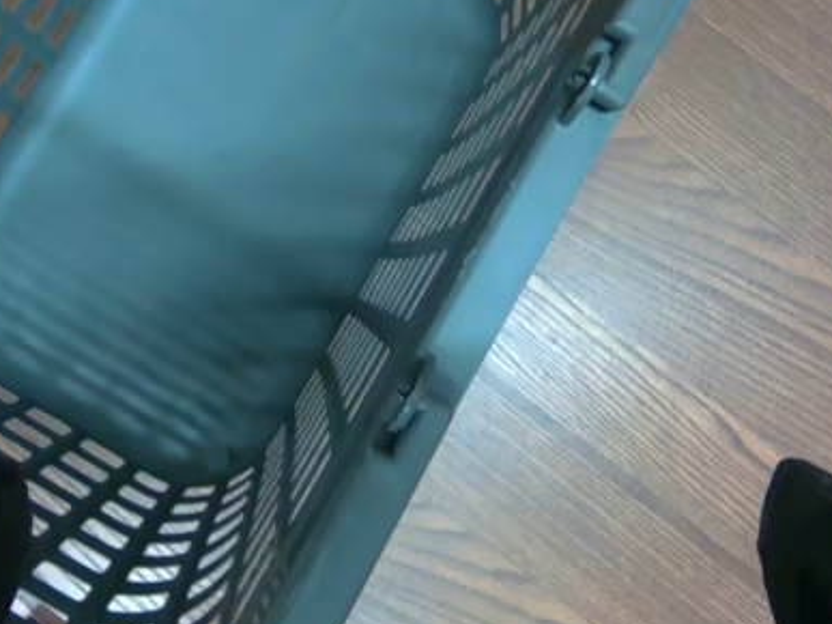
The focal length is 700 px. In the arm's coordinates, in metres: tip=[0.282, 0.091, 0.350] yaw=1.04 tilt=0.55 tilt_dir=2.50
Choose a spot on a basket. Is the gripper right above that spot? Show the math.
Basket: pixel (138, 166)
Where the gripper would land: (354, 394)
Offset right in the image ≈ -0.131 m
Offset up in the image ≈ 0.114 m
Image right, in the arm's axes = (cos(yaw), sin(yaw)) = (cos(1.04), sin(1.04)) = (0.506, 0.862)
Image up, in the arm's axes = (-sin(yaw), cos(yaw)) = (-0.862, 0.506)
Move = offset right × image right + offset up × image up = -0.131 × (0.506, 0.862) + 0.114 × (-0.862, 0.506) = (-0.165, -0.055) m
New position = tip + move = (0.282, 0.091) + (-0.165, -0.055) = (0.117, 0.036) m
Distance to move = √((-0.165)² + (-0.055)²) = 0.174 m
Lined up (within 0.02 m)? 0.174 ≥ 0.02, so no
